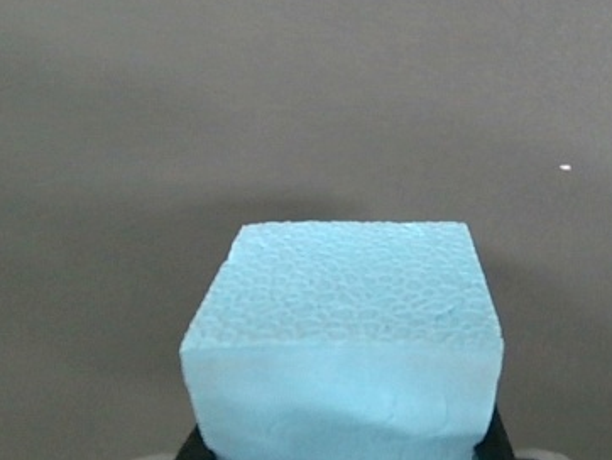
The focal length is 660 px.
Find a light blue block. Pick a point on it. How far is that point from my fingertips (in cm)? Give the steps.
Where the fingertips would meet: at (356, 448), depth ≈ 16.4 cm
Light blue block: at (342, 345), depth ≈ 11.3 cm
Forward = object depth - fingertip depth = 11.3 - 16.4 = -5.1 cm
Right of the fingertips ≈ 0.1 cm
Down from the fingertips ≈ -3.7 cm
Total distance = √(forward² + right² + down²) = √((-5.1)² + 0.1² + (-3.7)²) = 6.3 cm
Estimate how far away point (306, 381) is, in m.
0.115
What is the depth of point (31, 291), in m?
0.242
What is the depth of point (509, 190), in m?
0.235
